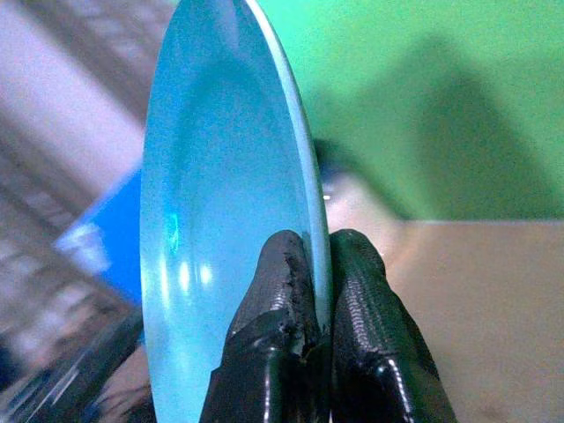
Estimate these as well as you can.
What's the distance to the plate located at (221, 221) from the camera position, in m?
0.177

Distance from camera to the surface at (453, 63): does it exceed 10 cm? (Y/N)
Y

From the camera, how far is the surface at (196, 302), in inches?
8.0

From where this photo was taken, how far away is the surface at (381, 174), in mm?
405

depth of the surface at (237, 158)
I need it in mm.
151

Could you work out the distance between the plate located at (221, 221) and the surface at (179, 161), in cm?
5.4

